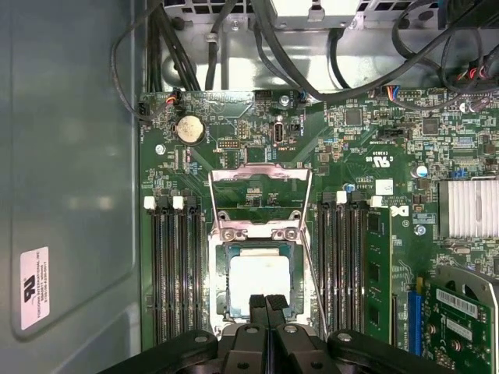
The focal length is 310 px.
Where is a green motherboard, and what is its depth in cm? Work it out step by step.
Pixel: (375, 159)
Edges: (140, 218), (442, 223)
Size in pixels = sqrt((442 - 140)^2 + (223 - 218)^2) = 302 px
Physical size ≈ 22.7 cm
Depth = focal length * physical size / size in pixels = 310 * 22.7 / 302 = 23.3 cm
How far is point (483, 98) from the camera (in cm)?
23.0
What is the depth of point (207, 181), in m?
0.236
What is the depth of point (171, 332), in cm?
23.1
